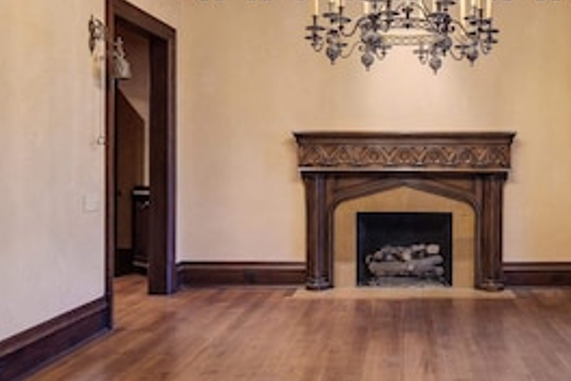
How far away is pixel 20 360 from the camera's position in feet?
15.4

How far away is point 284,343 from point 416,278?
2692mm

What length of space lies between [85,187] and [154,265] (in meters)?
2.13

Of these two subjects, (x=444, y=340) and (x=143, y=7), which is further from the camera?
(x=143, y=7)

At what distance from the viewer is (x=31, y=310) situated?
16.0ft

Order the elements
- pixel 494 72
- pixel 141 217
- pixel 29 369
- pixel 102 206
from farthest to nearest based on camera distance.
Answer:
pixel 141 217
pixel 494 72
pixel 102 206
pixel 29 369

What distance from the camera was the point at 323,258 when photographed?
296 inches

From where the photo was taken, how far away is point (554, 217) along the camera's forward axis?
7228mm

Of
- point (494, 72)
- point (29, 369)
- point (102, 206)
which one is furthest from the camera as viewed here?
point (494, 72)

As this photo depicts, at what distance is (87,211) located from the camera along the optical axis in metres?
5.60

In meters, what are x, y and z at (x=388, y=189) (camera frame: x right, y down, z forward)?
(1.04, -0.01, 7.48)

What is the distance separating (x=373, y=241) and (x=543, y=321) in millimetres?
2367

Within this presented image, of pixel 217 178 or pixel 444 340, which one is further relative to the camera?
pixel 217 178

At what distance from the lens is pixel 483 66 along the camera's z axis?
7295 millimetres

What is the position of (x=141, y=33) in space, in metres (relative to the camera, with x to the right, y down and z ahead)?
(-1.29, -1.46, 7.24)

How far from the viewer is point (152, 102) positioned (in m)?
7.60

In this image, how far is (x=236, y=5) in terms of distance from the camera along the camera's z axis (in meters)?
7.71

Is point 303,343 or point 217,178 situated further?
point 217,178

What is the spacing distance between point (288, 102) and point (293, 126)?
0.24 m

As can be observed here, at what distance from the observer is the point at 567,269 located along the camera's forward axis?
722cm

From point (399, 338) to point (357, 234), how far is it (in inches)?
89.8

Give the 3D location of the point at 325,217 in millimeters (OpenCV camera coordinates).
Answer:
(420, 265, 7515)

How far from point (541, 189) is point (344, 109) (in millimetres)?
2143
